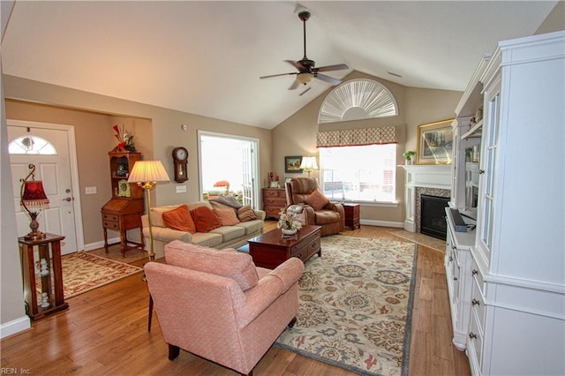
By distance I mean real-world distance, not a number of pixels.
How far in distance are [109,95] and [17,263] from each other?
8.01 feet

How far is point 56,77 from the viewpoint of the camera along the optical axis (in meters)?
3.28

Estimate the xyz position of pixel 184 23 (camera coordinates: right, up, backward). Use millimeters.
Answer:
(-1167, 1952, -3242)

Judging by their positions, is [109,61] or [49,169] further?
[49,169]

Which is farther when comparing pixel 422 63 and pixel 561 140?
pixel 422 63

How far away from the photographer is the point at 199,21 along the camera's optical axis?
3314mm

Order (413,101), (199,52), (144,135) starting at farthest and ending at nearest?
(413,101) → (144,135) → (199,52)

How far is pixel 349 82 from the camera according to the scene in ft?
21.1

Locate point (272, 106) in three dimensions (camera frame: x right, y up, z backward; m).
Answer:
(-0.24, 1.91, -6.39)

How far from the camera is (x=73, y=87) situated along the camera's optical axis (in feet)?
11.5

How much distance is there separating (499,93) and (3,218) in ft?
12.5

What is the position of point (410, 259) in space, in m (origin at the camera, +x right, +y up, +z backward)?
(1.93, -1.09, -4.15)

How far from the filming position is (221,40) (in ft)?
12.3

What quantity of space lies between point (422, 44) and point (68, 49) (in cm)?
403

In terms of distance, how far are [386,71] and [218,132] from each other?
3525 mm

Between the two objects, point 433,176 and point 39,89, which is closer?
point 39,89

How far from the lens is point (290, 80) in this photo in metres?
5.67

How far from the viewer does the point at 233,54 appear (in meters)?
4.14

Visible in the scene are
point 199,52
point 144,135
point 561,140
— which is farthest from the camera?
point 144,135

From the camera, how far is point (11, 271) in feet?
8.07

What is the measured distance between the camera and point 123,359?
2123 mm

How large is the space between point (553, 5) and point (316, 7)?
7.52 feet

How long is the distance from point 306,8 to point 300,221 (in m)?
2.86
